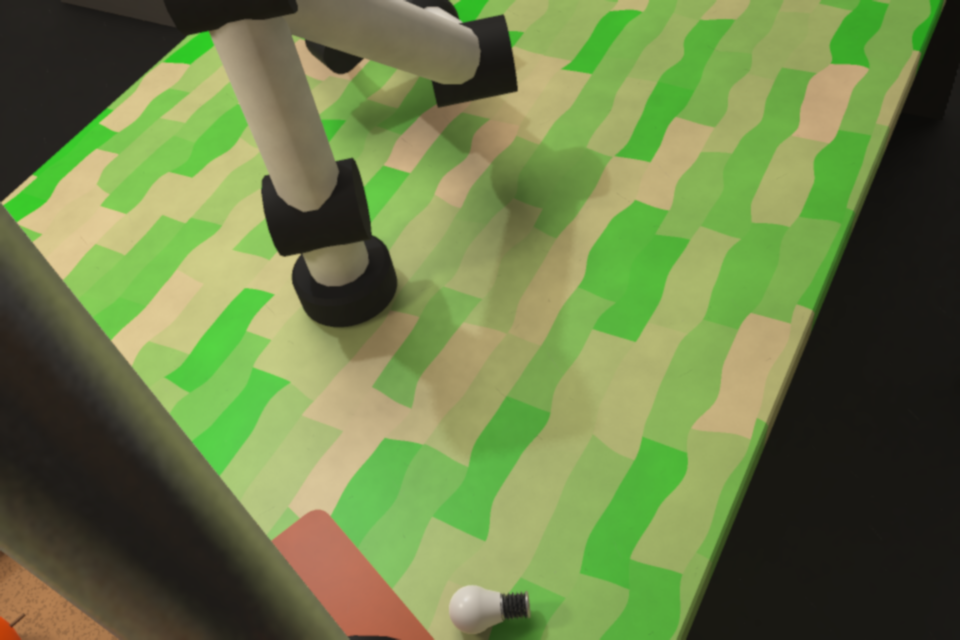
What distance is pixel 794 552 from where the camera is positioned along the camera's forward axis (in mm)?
1203

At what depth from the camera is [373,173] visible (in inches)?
34.39

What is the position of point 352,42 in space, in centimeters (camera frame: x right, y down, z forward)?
(-8.7, -18.9, 63.4)

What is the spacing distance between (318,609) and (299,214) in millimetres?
410

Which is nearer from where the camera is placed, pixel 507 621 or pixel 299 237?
pixel 507 621

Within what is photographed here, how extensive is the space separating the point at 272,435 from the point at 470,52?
13.13 inches

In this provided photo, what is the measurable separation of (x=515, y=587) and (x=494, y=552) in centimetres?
2.8

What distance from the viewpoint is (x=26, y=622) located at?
24.65 inches

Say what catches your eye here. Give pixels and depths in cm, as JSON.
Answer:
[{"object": "bulb", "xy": [485, 608], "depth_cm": 56.4}]

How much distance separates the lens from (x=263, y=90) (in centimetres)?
59.3

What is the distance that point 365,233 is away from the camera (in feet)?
2.270

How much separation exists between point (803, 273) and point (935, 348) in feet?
2.530

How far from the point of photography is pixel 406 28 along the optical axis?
0.662m

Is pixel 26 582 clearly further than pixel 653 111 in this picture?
No

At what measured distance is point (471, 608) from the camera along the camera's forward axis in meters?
0.562

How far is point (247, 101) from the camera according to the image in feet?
1.978

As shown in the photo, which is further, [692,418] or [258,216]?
[258,216]

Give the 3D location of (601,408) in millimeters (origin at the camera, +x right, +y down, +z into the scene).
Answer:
(88, 64, 672)
